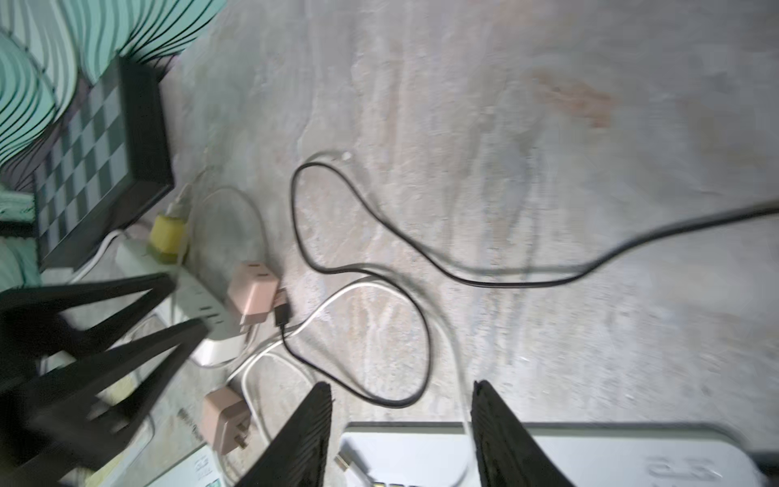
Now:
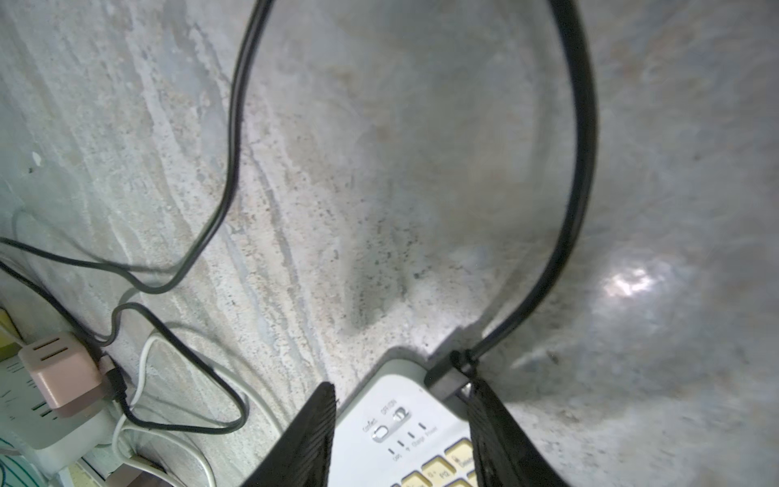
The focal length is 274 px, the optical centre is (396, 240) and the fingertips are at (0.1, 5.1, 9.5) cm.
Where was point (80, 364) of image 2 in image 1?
[272, 289]
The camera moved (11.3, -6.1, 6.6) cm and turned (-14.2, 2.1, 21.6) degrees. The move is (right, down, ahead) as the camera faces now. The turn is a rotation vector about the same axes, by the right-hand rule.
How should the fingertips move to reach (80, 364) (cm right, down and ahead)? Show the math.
In image 1: (272, 289)
Lens distortion: small
With the camera's turn undone = (272, 289) rotated by (14.2, -2.1, -21.6) degrees = (278, 266)
Shift in x = 278 - 80 = 198 px
Pixels from centre = 278 - 396 = -118 px
Depth = (focal length * move right - pixels from centre * move ahead) / shift = (274 * 11.3 - (-118) * 6.6) / 198 = (3096.2 - (-778.8)) / 198 = 3875 / 198 = 19.6 cm
Right of the camera ≈ -22.7 cm
Down from the camera ≈ 8.2 cm
Offset = (right, down, depth) - fingertips = (-22.7, 8.2, 19.6) - (0.1, 5.1, 9.5) = (-22.8, 3.1, 10.1) cm
Between the fingers? no
